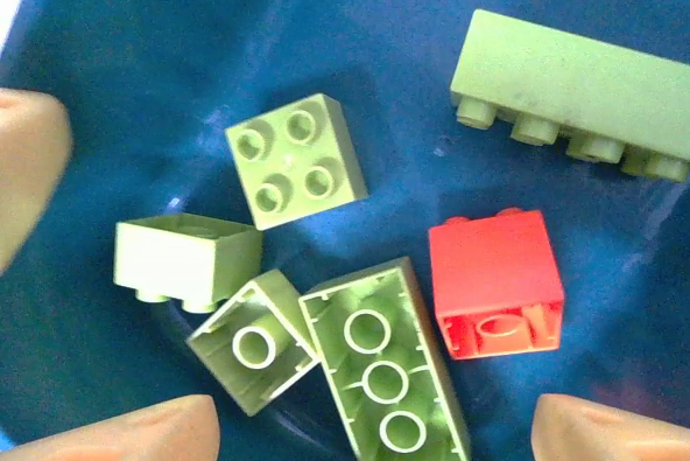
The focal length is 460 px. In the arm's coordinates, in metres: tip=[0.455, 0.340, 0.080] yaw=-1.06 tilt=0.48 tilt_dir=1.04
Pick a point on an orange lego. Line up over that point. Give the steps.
Orange lego: at (498, 291)
Where the gripper would land: (411, 360)
Gap right in the picture ≈ 0.024 m
Gap up in the picture ≈ 0.023 m
Picture right, in the arm's axes = (cos(yaw), sin(yaw)) = (cos(-1.06), sin(-1.06)) = (0.489, -0.872)
Picture up, in the arm's axes = (-sin(yaw), cos(yaw)) = (0.872, 0.489)
Move = gap right × picture right + gap up × picture up = 0.024 × (0.489, -0.872) + 0.023 × (0.872, 0.489) = (0.032, -0.010) m
Goal = tip + move = (0.455, 0.340) + (0.032, -0.010) = (0.487, 0.330) m
Distance to move = √(0.032² + (-0.010)²) = 0.034 m
Lined up before the move (within 0.02 m)? 0.034 ≥ 0.02, so no
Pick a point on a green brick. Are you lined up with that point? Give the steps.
Green brick: at (294, 152)
Where the gripper would land: (411, 360)
Gap right in the picture ≈ -0.033 m
Gap up in the picture ≈ 0.061 m
Picture right, in the arm's axes = (cos(yaw), sin(yaw)) = (cos(-1.06), sin(-1.06)) = (0.489, -0.872)
Picture up, in the arm's axes = (-sin(yaw), cos(yaw)) = (0.872, 0.489)
Move = gap right × picture right + gap up × picture up = -0.033 × (0.489, -0.872) + 0.061 × (0.872, 0.489) = (0.037, 0.059) m
Goal = tip + move = (0.455, 0.340) + (0.037, 0.059) = (0.492, 0.399) m
Distance to move = √(0.037² + 0.059²) = 0.070 m
Lined up (within 0.02 m)? 0.070 ≥ 0.02, so no
